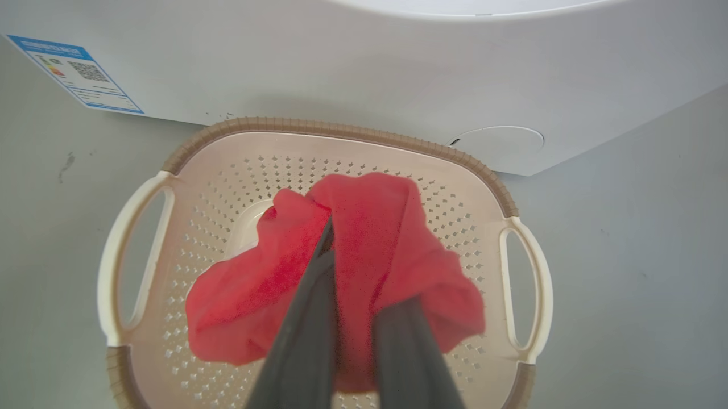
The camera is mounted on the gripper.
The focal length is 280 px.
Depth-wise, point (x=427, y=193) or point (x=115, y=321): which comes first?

Point (x=115, y=321).

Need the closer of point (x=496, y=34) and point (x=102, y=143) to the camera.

Point (x=496, y=34).

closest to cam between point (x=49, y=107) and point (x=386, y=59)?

Point (x=386, y=59).

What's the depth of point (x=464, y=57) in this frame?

Approx. 22.1 cm.

